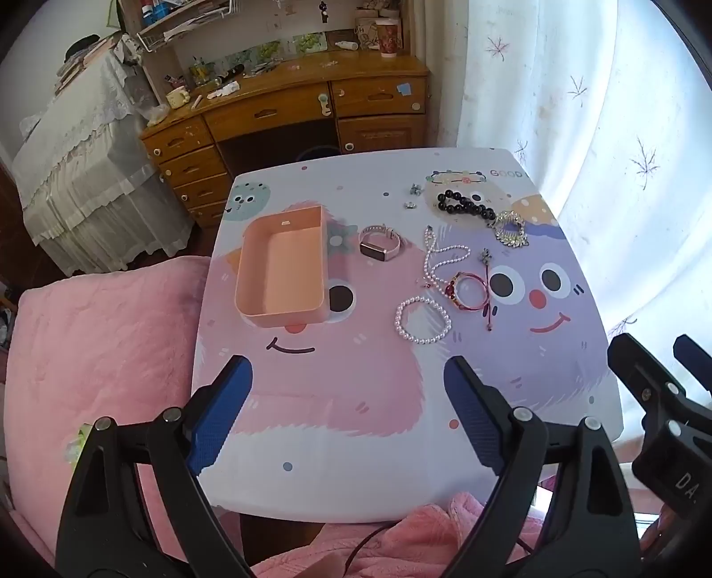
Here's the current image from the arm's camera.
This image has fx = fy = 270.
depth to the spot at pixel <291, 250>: 451 mm.
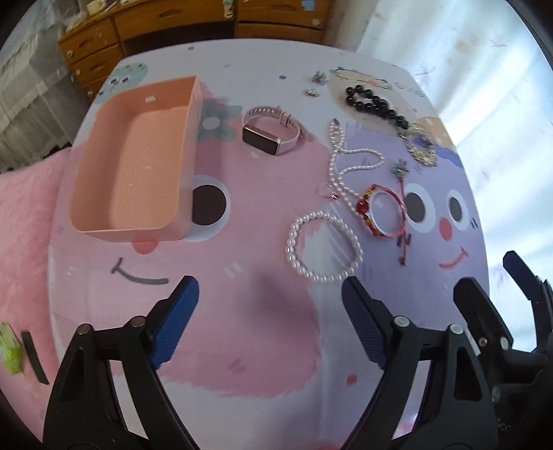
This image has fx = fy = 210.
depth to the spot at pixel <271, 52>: 297 mm.
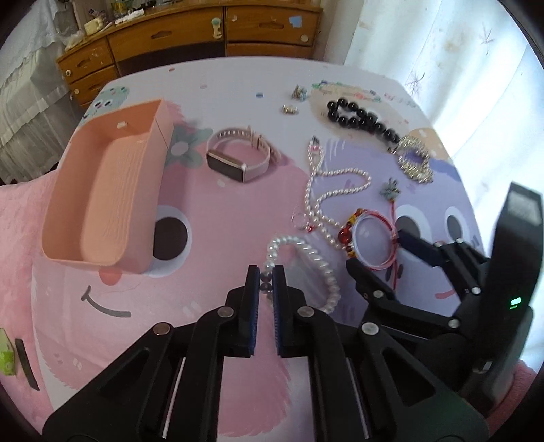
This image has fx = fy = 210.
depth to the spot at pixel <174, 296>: 157 mm.
